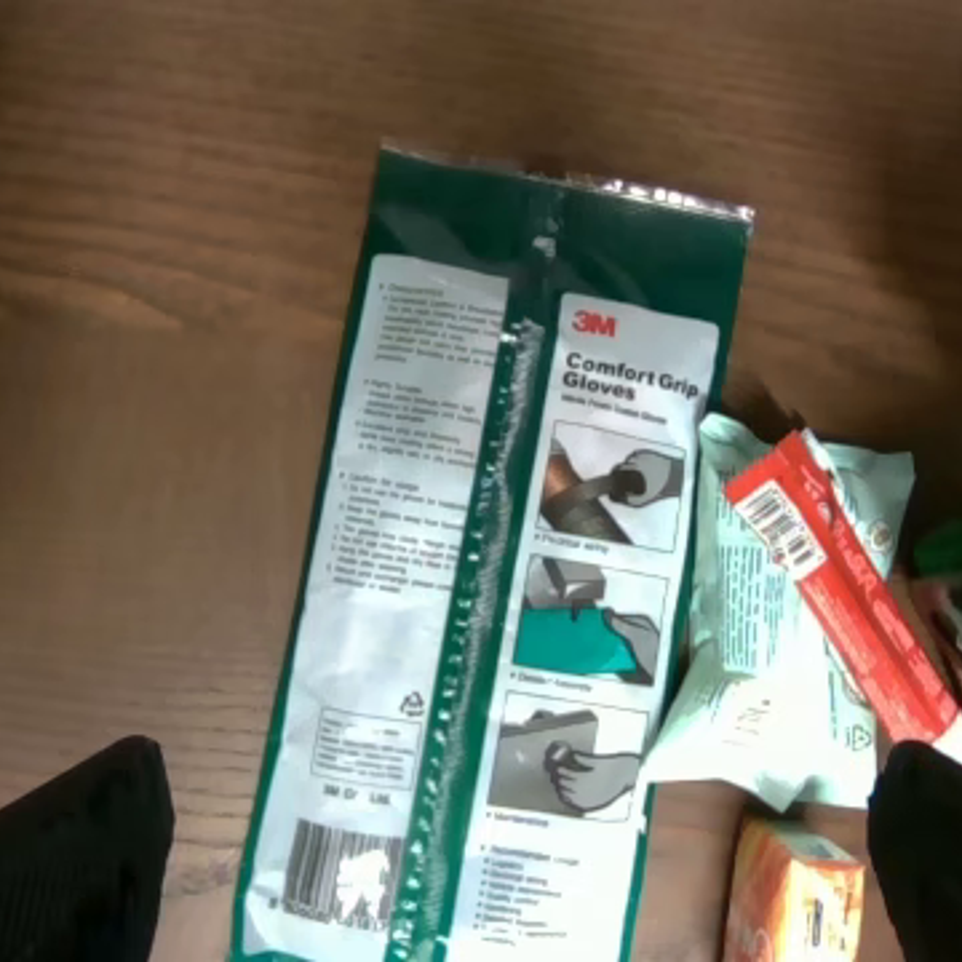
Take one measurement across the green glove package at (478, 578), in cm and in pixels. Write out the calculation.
Physical span ≈ 13.2 cm
Opposite edges: (308, 550), (682, 613)
Span in pixels = √((682 − 308)² + (613 − 550)²) = 379 px
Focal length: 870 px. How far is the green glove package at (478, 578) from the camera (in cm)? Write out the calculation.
Depth = focal length × physical span ÷ span in pixels = 870 × 13.2 ÷ 379 = 30.3 cm
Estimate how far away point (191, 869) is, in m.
0.295
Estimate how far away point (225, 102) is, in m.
0.317
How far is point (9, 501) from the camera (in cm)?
29.9
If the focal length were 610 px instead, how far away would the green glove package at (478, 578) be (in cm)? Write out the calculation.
Depth = focal length × physical span ÷ span in pixels = 610 × 13.2 ÷ 379 = 21.2 cm
